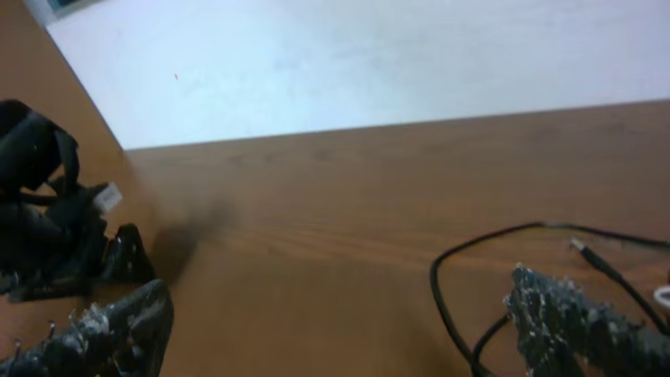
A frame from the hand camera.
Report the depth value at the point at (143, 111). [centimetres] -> 88.2cm
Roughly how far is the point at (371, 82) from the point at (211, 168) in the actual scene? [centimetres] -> 35.6cm
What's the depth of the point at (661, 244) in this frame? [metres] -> 0.280m
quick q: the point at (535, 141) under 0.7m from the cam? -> yes
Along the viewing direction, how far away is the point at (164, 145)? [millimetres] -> 925mm
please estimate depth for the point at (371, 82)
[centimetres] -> 60.5cm
